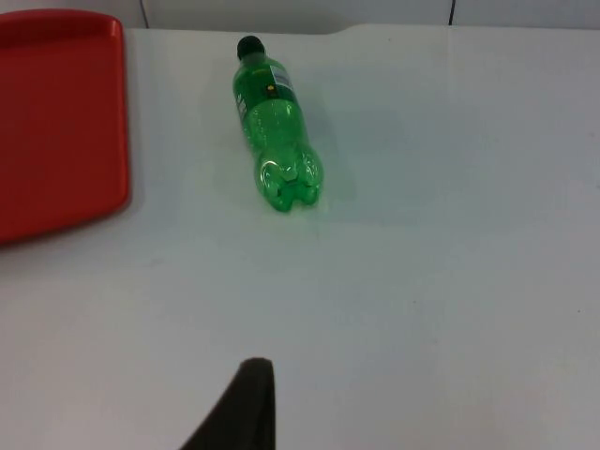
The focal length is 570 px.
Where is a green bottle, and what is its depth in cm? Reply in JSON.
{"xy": [288, 169], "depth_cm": 48.7}
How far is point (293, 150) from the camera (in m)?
0.499
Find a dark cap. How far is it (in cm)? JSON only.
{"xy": [248, 44], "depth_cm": 63.8}
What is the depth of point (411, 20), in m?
0.708
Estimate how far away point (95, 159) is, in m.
0.580
